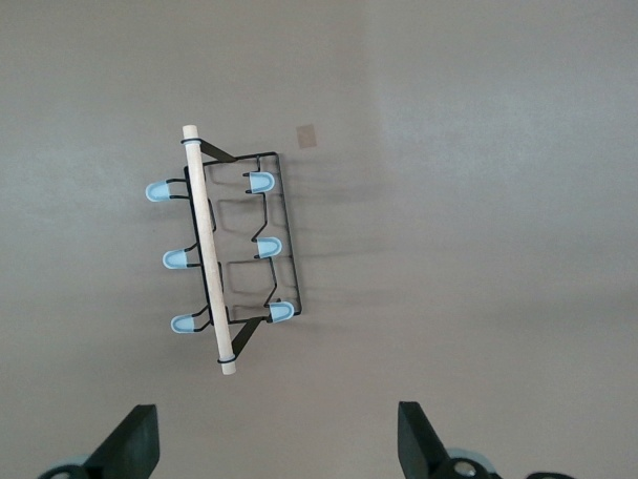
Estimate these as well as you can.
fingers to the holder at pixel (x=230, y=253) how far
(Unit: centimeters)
42.8 cm
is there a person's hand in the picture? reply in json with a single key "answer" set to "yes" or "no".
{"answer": "no"}
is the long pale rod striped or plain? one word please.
plain
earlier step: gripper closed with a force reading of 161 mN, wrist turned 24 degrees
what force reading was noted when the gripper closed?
161 mN
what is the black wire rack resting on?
a plain greyish surface
